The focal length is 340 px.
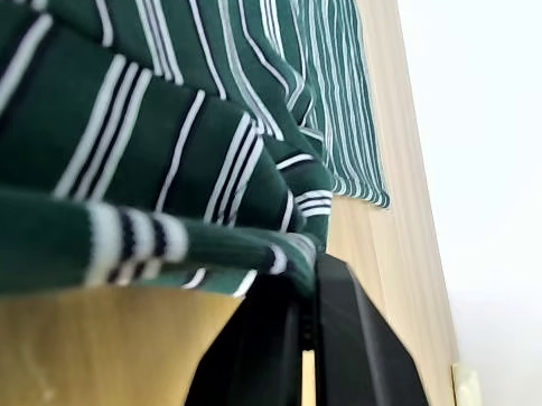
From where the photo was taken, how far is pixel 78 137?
8.9 cm

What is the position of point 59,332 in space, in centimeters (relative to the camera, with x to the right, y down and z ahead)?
(-5.3, 3.3, 8.4)

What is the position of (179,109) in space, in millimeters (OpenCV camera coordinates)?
(-28, -29, 109)

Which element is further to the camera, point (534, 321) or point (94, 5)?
point (534, 321)

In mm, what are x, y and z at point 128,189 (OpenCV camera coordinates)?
(-40, -4, 97)

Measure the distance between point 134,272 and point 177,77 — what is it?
0.07 m

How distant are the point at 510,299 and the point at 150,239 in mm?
730

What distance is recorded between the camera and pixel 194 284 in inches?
3.65

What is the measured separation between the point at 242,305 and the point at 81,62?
2.90 inches

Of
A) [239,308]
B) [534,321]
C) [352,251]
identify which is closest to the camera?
[239,308]

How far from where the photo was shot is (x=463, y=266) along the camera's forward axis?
2.114 ft

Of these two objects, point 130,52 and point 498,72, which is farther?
point 498,72

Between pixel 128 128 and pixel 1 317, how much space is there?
0.185ft

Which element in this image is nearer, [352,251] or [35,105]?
[35,105]

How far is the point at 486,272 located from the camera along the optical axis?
0.63 metres

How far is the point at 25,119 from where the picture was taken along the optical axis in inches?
3.18

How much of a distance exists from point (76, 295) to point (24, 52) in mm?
59

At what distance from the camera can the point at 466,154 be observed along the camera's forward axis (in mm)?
640

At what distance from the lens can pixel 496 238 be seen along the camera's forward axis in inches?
24.53

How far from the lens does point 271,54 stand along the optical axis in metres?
0.17

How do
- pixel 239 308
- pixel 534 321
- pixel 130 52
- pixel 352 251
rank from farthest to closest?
pixel 534 321, pixel 352 251, pixel 130 52, pixel 239 308

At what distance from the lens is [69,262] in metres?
0.07

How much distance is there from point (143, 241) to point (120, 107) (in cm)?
4.1
